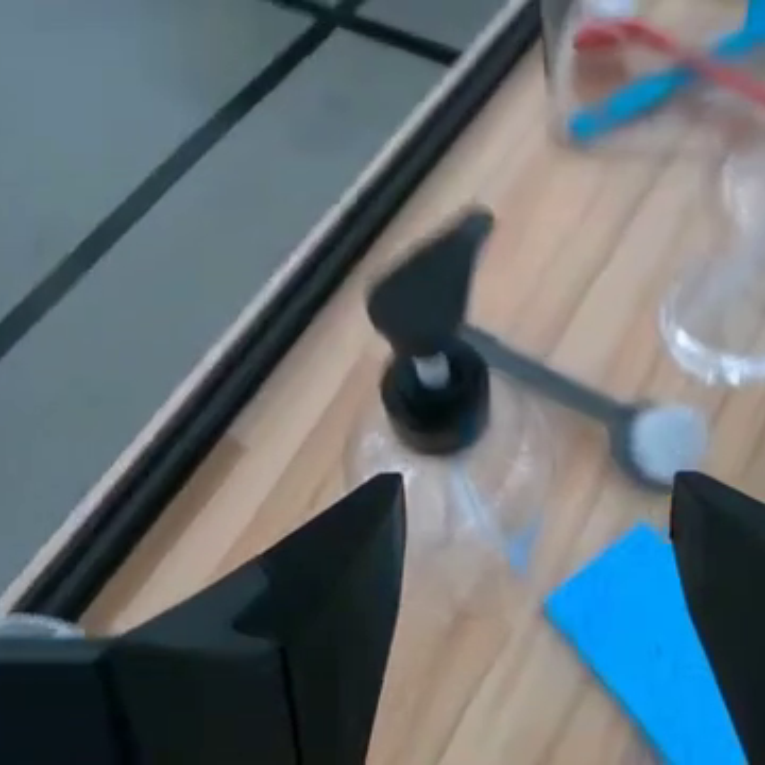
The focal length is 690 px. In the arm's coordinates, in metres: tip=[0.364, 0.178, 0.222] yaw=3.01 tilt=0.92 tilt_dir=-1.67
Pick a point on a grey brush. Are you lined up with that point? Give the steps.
Grey brush: at (657, 432)
Spot straight below the gripper: (524, 710)
Error right in the picture ≈ 0.066 m
Error up in the picture ≈ 0.115 m
Picture right, in the arm's axes = (cos(yaw), sin(yaw)) = (cos(3.01), sin(3.01)) = (-0.991, 0.131)
Picture up, in the arm's axes = (-sin(yaw), cos(yaw)) = (-0.131, -0.991)
Move = error right * picture right + error up * picture up = 0.066 * (-0.991, 0.131) + 0.115 * (-0.131, -0.991) = (-0.080, -0.105) m
Target = tip + move = (0.364, 0.178) + (-0.080, -0.105) = (0.284, 0.073) m
Length of the move = sqrt((-0.080)^2 + (-0.105)^2) = 0.132 m
Lined up (within 0.02 m)? 0.132 >= 0.02, so no
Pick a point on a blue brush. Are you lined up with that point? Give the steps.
Blue brush: at (606, 115)
Spot straight below the gripper: (524, 710)
Error right in the picture ≈ 0.065 m
Error up in the picture ≈ 0.360 m
Picture right, in the arm's axes = (cos(yaw), sin(yaw)) = (cos(3.01), sin(3.01)) = (-0.991, 0.131)
Picture up, in the arm's axes = (-sin(yaw), cos(yaw)) = (-0.131, -0.991)
Move = error right * picture right + error up * picture up = 0.065 * (-0.991, 0.131) + 0.360 * (-0.131, -0.991) = (-0.112, -0.348) m
Target = tip + move = (0.364, 0.178) + (-0.112, -0.348) = (0.252, -0.170) m
Length of the move = sqrt((-0.112)^2 + (-0.348)^2) = 0.366 m
Lined up (within 0.02 m)? 0.366 >= 0.02, so no
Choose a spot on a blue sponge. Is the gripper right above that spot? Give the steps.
Blue sponge: at (615, 608)
Spot straight below the gripper: (524, 710)
Error right in the picture ≈ 0.041 m
Error up in the picture ≈ 0.039 m
Picture right, in the arm's axes = (cos(yaw), sin(yaw)) = (cos(3.01), sin(3.01)) = (-0.991, 0.131)
Picture up, in the arm's axes = (-sin(yaw), cos(yaw)) = (-0.131, -0.991)
Move = error right * picture right + error up * picture up = 0.041 * (-0.991, 0.131) + 0.039 * (-0.131, -0.991) = (-0.046, -0.033) m
Target = tip + move = (0.364, 0.178) + (-0.046, -0.033) = (0.318, 0.145) m
Length of the move = sqrt((-0.046)^2 + (-0.033)^2) = 0.057 m
Lined up (within 0.02 m)? 0.057 >= 0.02, so no
